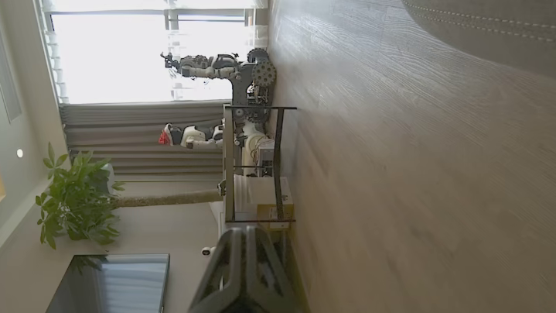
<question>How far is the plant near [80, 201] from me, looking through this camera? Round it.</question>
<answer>around 3.5 meters</answer>
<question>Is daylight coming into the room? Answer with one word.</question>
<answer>Yes</answer>
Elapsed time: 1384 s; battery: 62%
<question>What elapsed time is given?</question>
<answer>1384 s</answer>
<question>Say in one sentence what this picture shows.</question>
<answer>It shows a sideways view of a bright room with a wood-look floor, grey curtains, a leafy plant, a dark screen and some mechanical equipment near a low table.</answer>
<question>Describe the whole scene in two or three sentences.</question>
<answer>The picture is turned on its side and shows a room with a wood-look floor, a bright window and grey curtains. A tall leafy plant and a dark wall-mounted screen are on one side, and a low table with a dark frame stands near the window. Mechanical-looking equipment with a dark wheel-like part is by the window, and a dark gripper reaches in at the edge of the view.</answer>
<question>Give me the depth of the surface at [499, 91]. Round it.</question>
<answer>around 0.7 meters</answer>
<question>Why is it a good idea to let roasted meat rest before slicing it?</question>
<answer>Resting helps the meat keep its juices when it is cut.</answer>
